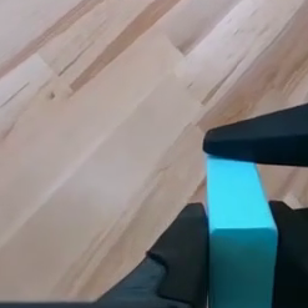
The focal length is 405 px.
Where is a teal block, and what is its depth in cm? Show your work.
Location: (237, 220)
Opposite edges: (209, 244), (275, 242)
Span in the image = sqrt((275 - 209)^2 + (244 - 242)^2) = 66 px
Physical span: about 1.4 cm
Distance = focal length * physical span / span in the image = 405 * 1.4 / 66 = 8.6 cm
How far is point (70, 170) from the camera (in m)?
0.312
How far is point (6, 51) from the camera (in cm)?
30.5
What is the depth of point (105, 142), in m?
0.331
